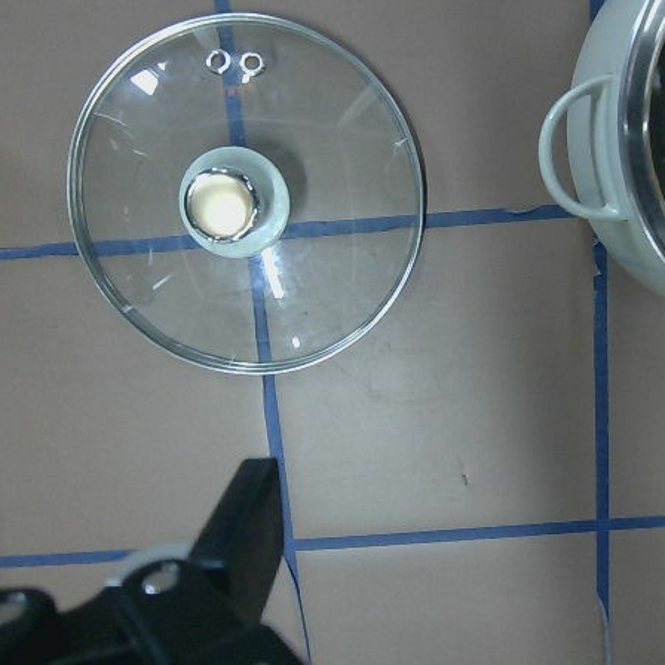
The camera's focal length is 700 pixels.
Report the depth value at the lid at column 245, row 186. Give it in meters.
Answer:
Its depth is about 0.41 m.
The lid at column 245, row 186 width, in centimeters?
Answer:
That'd be about 24 cm.
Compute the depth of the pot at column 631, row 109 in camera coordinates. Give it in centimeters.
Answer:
33 cm.
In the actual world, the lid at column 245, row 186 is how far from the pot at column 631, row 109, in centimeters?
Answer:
Estimated: 22 cm.
